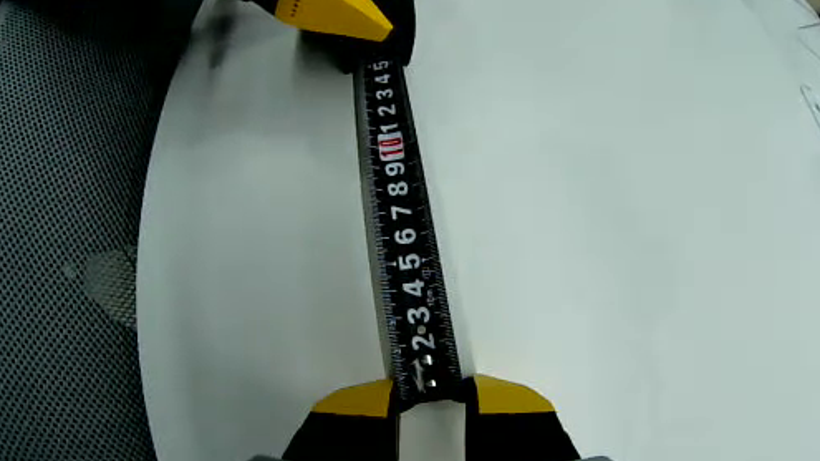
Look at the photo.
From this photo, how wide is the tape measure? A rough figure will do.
roughly 1 in

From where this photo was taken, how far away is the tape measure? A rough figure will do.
roughly 5 in

